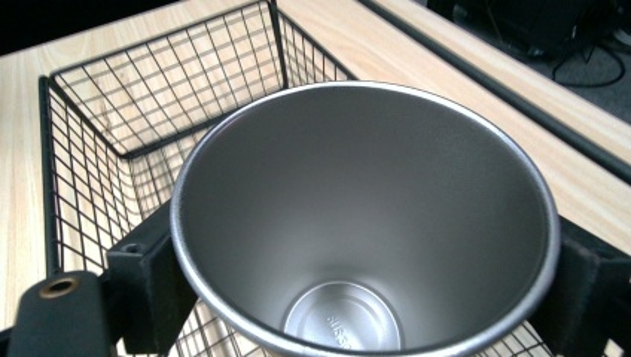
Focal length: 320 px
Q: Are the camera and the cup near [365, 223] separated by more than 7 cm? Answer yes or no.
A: yes
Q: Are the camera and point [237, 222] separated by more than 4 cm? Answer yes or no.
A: yes
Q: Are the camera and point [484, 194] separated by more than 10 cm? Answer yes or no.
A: no
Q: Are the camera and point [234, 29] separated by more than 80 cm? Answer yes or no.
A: no
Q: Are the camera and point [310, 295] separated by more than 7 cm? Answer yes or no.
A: yes
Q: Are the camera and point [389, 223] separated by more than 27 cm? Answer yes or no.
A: no
